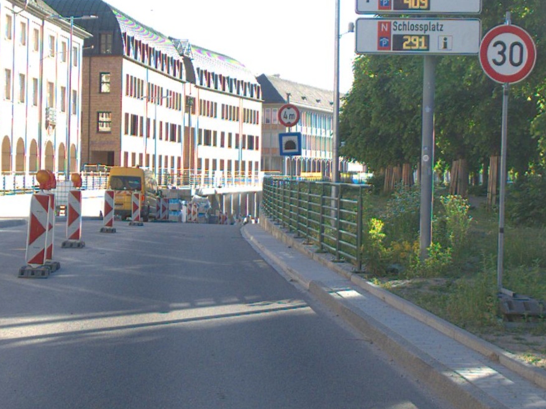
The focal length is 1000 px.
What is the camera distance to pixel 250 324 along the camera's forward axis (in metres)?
10.7

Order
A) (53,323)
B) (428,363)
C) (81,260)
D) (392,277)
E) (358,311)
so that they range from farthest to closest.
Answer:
(81,260)
(392,277)
(358,311)
(53,323)
(428,363)

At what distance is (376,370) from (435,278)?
19.6ft

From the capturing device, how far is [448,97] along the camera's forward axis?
32.7 meters

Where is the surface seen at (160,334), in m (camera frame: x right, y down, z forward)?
(-1.12, 1.22, 9.91)

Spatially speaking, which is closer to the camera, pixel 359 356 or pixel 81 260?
pixel 359 356

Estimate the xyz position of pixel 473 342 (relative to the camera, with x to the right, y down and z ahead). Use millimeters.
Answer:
(1736, 1140, 8932)

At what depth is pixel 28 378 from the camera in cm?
740

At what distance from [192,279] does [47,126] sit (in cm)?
6535

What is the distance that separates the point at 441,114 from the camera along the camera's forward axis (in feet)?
108

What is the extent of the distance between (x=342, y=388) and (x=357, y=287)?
607 cm

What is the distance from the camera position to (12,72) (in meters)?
69.5

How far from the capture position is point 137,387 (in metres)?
7.37

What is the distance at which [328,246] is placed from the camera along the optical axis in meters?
19.4

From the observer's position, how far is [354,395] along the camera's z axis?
738cm

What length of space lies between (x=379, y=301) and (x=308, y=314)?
928 mm

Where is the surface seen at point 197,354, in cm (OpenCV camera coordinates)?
(-66, 125, 878)

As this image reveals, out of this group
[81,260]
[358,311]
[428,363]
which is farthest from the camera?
[81,260]

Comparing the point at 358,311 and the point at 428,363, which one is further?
the point at 358,311

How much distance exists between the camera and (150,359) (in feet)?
27.5

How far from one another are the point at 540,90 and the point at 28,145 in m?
52.0

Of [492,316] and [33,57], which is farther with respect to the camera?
[33,57]

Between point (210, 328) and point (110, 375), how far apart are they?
2752mm
